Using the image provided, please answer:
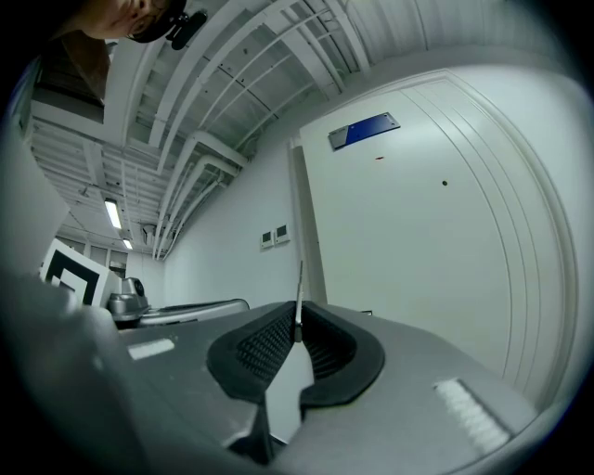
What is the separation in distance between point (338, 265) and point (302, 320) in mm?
327

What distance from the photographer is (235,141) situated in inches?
43.60

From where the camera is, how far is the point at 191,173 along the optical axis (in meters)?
1.038

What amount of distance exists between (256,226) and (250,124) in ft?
3.090

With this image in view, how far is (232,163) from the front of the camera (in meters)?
1.115

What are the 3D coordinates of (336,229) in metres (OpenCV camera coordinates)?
(0.114, -0.012, 0.430)

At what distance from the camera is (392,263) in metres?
0.328

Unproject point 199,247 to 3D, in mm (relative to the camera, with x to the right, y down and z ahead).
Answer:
(-1154, 157, 1388)

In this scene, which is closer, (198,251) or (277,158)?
(277,158)

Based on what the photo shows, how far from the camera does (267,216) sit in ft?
2.508

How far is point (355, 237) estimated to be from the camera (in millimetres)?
395

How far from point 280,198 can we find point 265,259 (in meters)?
0.334

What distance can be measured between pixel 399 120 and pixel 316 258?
646 millimetres

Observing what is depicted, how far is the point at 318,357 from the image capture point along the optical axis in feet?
0.253

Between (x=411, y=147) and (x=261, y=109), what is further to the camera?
(x=261, y=109)

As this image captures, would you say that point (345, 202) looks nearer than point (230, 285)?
Yes

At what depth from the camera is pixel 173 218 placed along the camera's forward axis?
1.658 m
